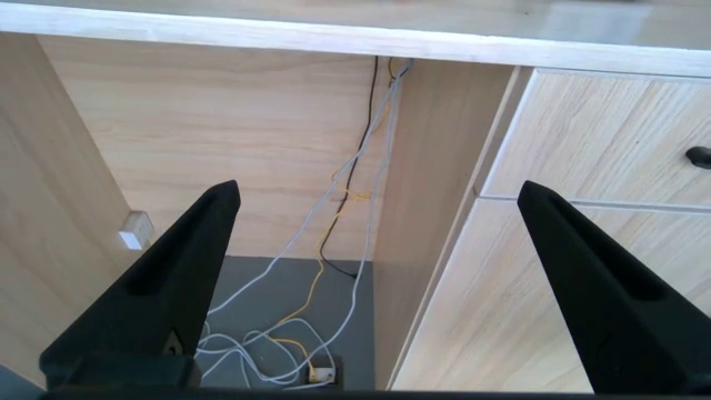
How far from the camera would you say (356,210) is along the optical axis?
103.7cm

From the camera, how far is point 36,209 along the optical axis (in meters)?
0.74

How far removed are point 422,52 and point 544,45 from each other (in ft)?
0.28

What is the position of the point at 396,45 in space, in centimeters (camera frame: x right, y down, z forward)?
(3.2, -12.3, 27.0)

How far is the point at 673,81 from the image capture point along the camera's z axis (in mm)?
276

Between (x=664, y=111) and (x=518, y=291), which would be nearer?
(x=664, y=111)

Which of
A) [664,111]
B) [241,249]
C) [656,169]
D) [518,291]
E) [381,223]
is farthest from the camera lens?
[241,249]

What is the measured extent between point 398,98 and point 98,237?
0.81m

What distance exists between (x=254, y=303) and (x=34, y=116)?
690 millimetres

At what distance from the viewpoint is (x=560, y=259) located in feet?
0.34

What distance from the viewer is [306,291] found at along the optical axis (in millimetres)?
1139

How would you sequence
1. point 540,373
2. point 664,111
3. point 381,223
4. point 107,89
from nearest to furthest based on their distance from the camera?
1. point 664,111
2. point 540,373
3. point 107,89
4. point 381,223

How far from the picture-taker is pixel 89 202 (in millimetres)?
888

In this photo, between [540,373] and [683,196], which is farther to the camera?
[540,373]

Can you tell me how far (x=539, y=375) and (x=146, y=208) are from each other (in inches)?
42.11

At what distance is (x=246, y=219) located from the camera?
3.573 ft

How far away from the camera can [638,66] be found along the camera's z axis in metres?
0.27

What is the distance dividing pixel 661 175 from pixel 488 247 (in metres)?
0.18

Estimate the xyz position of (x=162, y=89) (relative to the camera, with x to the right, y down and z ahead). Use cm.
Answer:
(-40.4, -26.5, 78.9)

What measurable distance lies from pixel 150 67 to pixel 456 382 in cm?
88.3

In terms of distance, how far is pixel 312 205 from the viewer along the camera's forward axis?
1035 mm

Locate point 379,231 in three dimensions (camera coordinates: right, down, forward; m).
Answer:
(0.079, 0.056, 1.066)

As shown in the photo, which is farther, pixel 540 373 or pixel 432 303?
pixel 540 373
